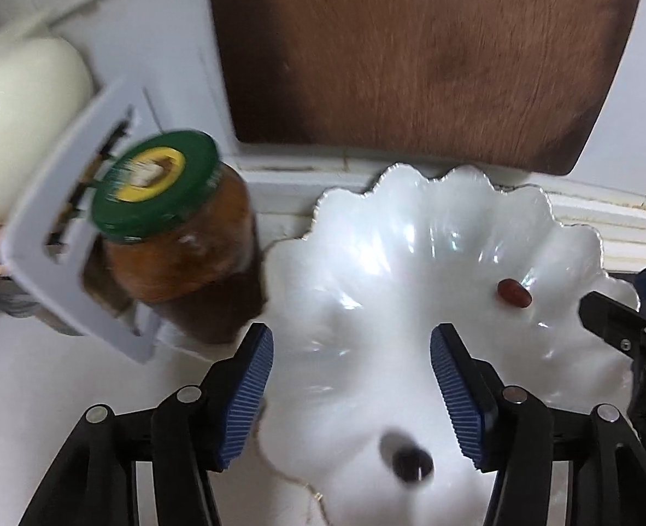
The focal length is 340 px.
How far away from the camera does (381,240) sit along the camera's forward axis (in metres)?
0.263

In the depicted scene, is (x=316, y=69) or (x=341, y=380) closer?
(x=316, y=69)

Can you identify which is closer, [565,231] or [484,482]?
[484,482]

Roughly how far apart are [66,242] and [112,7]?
0.187 m

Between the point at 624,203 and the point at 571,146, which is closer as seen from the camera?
the point at 571,146

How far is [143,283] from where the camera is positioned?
6.68 inches

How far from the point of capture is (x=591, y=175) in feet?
0.786

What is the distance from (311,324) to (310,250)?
52mm

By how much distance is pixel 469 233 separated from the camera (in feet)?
0.887

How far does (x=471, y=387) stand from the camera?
0.076 m

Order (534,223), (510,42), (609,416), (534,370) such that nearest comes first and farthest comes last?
(609,416), (510,42), (534,370), (534,223)

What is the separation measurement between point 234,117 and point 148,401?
9.20 inches

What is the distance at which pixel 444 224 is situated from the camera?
0.893 feet

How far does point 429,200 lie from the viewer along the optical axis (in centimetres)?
26.6

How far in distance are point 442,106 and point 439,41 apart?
1.81 inches

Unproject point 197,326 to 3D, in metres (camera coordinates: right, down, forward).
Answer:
(-0.086, 0.044, 0.217)

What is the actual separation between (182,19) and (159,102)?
0.280 feet

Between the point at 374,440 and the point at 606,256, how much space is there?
0.307 m

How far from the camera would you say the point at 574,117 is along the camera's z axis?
0.549ft

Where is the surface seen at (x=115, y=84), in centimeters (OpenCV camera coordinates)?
(-16.1, -13.0, 19.2)

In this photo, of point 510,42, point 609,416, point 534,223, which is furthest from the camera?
point 534,223

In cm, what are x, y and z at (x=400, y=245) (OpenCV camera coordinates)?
(6.3, -1.4, 26.9)

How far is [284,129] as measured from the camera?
0.752ft
